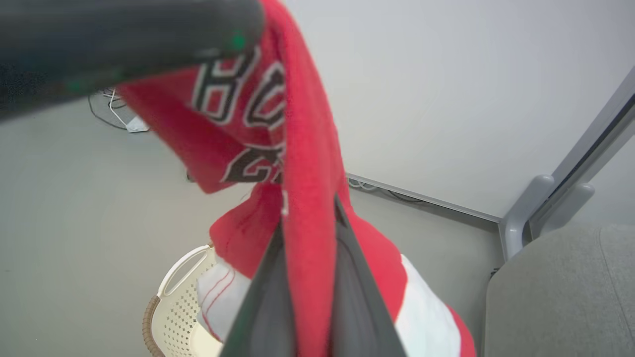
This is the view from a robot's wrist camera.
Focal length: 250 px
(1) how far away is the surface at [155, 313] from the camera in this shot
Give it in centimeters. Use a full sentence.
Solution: The surface at [155, 313] sits 37.9cm from the camera.
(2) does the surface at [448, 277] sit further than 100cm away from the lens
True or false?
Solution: false
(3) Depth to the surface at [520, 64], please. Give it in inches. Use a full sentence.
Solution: Looking through the camera, the surface at [520, 64] is about 16.6in away.
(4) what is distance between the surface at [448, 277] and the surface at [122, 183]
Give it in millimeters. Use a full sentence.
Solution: The estimated distance from the surface at [122, 183] to the surface at [448, 277] is 1036mm.
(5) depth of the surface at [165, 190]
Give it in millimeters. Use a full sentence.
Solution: From where the picture was taken, the surface at [165, 190] is about 793mm away.
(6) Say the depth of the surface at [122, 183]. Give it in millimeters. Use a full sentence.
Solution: The camera sees the surface at [122, 183] at a depth of 810mm.
